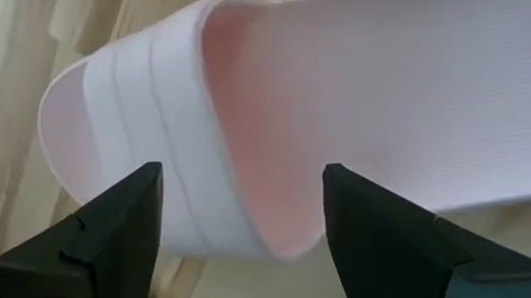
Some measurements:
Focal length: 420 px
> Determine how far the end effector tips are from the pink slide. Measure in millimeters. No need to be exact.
77
